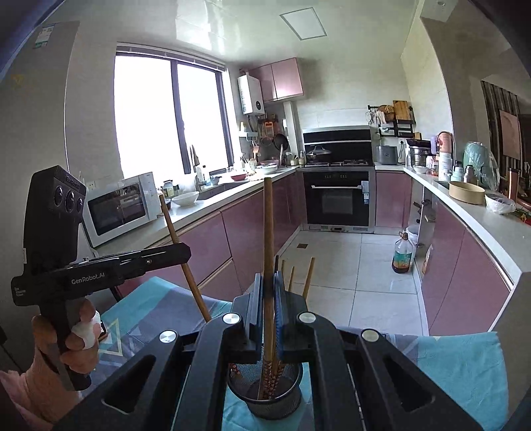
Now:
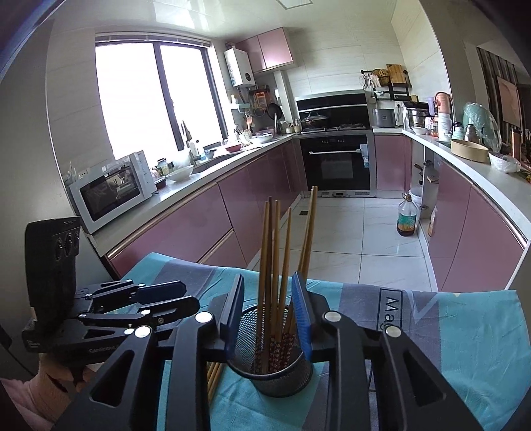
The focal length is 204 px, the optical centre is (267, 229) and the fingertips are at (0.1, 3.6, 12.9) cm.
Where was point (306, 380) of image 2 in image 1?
[295, 406]
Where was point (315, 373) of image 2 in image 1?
[303, 401]
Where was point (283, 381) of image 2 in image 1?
[275, 407]
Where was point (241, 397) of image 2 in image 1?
[237, 417]
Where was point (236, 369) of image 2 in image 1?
[236, 394]
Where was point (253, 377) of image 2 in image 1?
[250, 401]
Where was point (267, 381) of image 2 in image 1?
[261, 405]
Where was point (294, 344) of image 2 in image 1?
[283, 374]
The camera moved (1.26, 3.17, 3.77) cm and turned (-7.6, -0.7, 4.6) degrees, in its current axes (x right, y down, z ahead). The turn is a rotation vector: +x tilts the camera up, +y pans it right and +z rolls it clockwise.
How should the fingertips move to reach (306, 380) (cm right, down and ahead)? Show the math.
Match in image 1: (295, 406)
Lens distortion: too large to triangulate
Depth ~ 18.9 cm
Right of the camera ~ 4.6 cm
Down from the camera ~ 17.9 cm
From the fingertips = (right, down, depth) - fingertips = (4.6, 17.9, 18.9) - (0.1, 3.6, 12.9) = (4.5, 14.3, 6.0) cm
Between the fingers? no
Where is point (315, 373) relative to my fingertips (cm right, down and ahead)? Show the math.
Match in image 1: (303, 401)
Lens distortion: too large to triangulate
Depth ~ 20.2 cm
Right of the camera ~ 6.0 cm
Down from the camera ~ 18.0 cm
From the fingertips = (right, down, depth) - fingertips = (6.0, 18.0, 20.2) - (0.1, 3.6, 12.9) = (5.9, 14.4, 7.3) cm
Between the fingers? no
